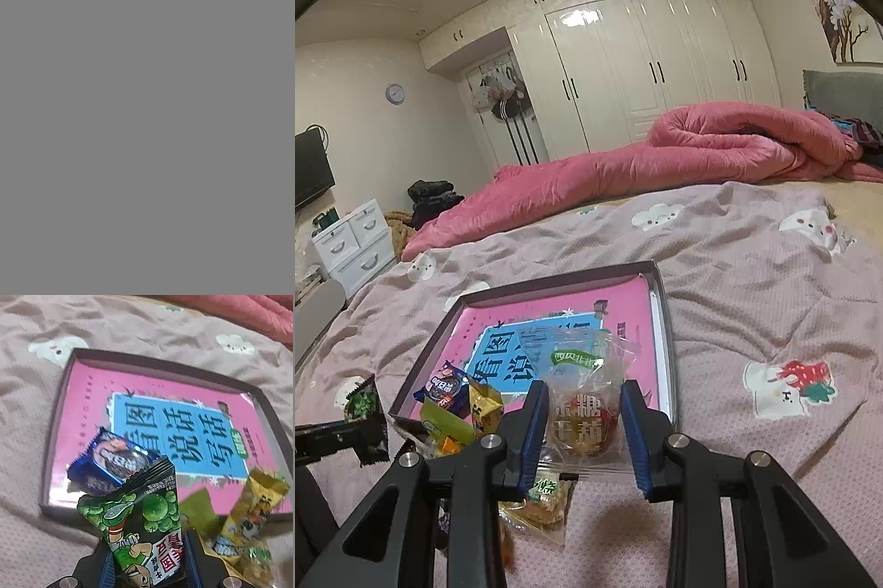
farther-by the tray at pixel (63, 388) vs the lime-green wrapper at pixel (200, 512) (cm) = 9
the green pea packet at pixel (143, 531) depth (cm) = 10
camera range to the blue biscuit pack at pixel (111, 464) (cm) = 21
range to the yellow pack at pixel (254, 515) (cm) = 18
